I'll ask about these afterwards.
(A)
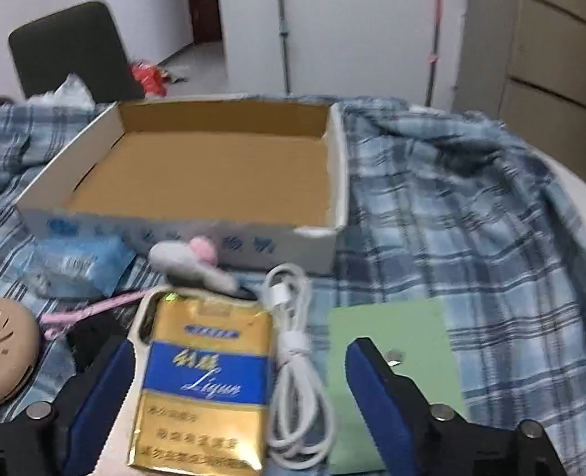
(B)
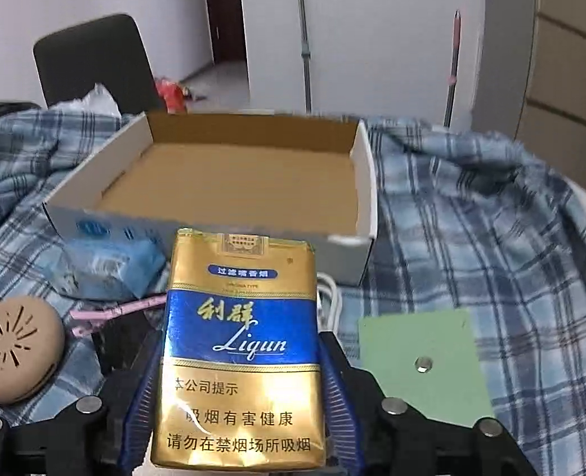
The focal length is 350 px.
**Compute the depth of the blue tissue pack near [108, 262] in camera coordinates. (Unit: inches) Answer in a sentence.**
That's 7.5 inches.

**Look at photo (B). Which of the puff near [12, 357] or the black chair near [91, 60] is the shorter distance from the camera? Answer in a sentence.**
The puff is nearer the lens.

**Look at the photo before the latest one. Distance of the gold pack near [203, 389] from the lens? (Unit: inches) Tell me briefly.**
Estimated at 5.1 inches.

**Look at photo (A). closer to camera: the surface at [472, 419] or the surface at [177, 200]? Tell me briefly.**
Closer: the surface at [472, 419]

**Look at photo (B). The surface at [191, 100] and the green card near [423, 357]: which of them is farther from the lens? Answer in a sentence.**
The surface at [191, 100] is farther.

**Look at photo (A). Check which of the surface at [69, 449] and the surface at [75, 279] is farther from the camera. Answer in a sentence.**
That would be the surface at [75, 279].

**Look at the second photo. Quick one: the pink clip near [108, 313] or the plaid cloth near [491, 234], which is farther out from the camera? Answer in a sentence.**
I think the plaid cloth.

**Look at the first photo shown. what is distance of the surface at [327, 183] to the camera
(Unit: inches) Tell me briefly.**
About 11.4 inches from the camera.

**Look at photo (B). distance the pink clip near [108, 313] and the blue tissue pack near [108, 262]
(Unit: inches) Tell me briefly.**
roughly 1.6 inches

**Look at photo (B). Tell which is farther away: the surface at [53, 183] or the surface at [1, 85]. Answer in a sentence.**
The surface at [1, 85] is the farther one.

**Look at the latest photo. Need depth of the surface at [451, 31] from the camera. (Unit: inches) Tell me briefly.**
41.4 inches or so.

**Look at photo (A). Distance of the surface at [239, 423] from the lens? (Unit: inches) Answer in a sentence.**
The depth is 4.9 inches.

